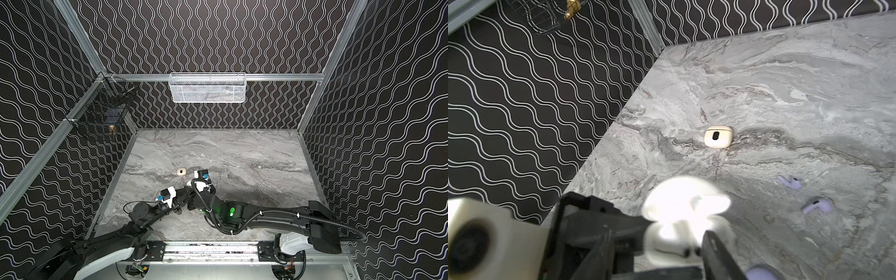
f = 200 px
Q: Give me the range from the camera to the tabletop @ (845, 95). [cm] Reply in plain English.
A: Depth: 35.9cm.
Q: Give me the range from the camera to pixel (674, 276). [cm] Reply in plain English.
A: Depth: 10.3cm.
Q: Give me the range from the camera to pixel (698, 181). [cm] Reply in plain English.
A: Depth: 11.0cm.
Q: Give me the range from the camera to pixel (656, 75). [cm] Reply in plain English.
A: Depth: 66.3cm.
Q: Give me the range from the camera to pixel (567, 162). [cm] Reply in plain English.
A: Depth: 58.4cm.
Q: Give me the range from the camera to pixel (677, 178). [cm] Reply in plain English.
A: Depth: 11.1cm.
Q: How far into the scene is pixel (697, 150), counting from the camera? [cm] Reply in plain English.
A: Approximately 42.1cm.
